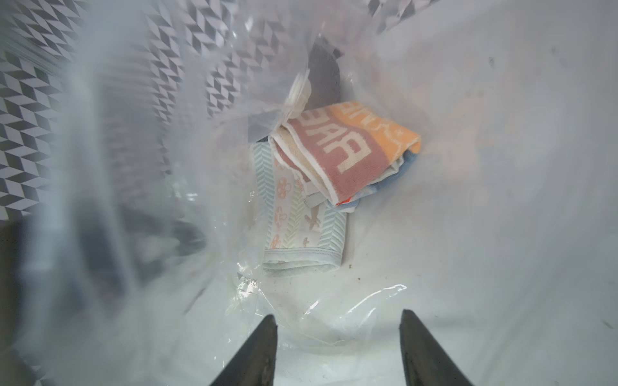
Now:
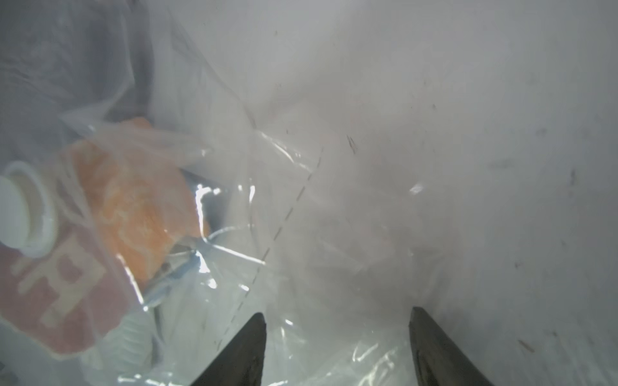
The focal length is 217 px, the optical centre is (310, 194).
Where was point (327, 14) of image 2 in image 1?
[497, 120]
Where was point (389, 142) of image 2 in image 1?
[527, 202]
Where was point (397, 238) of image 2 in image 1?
[521, 255]
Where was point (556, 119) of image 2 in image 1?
out of view
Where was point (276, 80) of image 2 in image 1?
[449, 143]
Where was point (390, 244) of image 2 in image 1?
[515, 257]
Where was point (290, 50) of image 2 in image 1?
[464, 130]
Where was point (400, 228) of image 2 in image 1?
[525, 251]
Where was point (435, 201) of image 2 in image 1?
[553, 243]
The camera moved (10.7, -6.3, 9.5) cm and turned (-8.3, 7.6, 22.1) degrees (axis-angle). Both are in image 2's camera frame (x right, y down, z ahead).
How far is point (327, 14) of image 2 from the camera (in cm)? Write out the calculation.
In image 1: (497, 120)
Lens distortion: small, but non-square pixels can throw off triangulation
Depth ≈ 13.3 cm
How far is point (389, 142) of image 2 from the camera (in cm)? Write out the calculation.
In image 1: (527, 202)
Lens distortion: small
With the camera's turn undone = (527, 202) rotated by (8.3, -7.6, -22.1) degrees = (465, 101)
Parallax in x = 465 - 389 = 76 px
Pixels from centre = 465 - 310 = 155 px
Depth = (focal length × move right - pixels from centre × move ahead) / parallax = (217 × 10.7 - 155 × 9.5) / 76 = (2321.9 - 1472.5) / 76 = 849.4 / 76 = 11.2 cm
